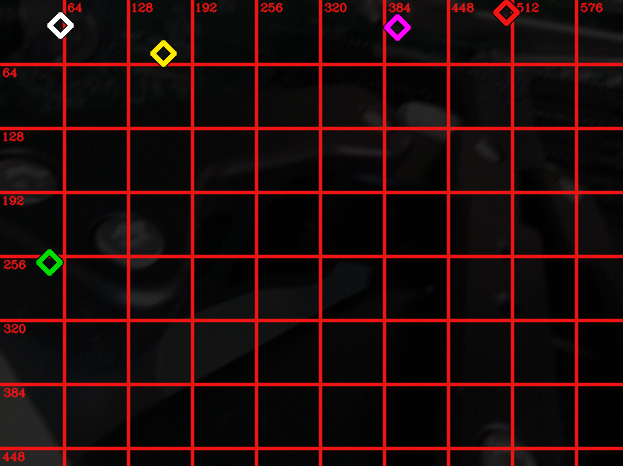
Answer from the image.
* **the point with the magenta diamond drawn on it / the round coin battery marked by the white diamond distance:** 81mm.
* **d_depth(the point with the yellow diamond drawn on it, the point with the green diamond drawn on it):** 111mm.
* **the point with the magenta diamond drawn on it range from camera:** 154mm.
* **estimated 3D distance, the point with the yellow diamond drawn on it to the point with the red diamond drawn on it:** 85mm.
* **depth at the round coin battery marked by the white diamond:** 179mm.
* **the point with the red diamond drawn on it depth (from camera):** 142mm.
